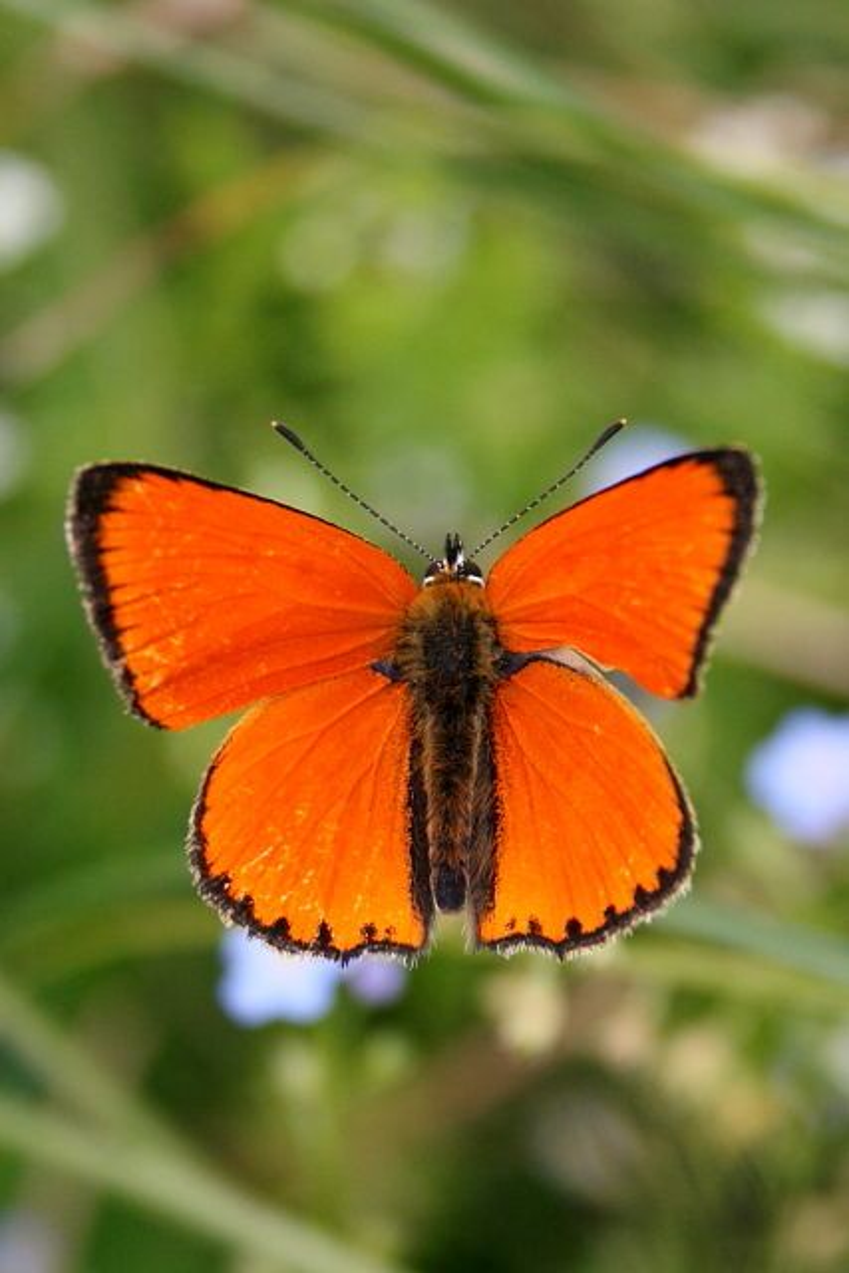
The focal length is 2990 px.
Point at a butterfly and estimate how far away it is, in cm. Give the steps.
Pixel: (420, 697)
Edges: (104, 655), (694, 691)
Size in pixels = sqrt((694 - 104)**2 + (691 - 655)**2) = 591 px
Physical size ~ 2.8 cm
Distance from the camera = focal length * physical size / size in pixels = 2990 * 2.8 / 591 = 14.2 cm
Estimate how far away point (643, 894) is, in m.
0.137
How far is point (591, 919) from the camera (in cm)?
13.7
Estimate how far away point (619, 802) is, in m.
0.139
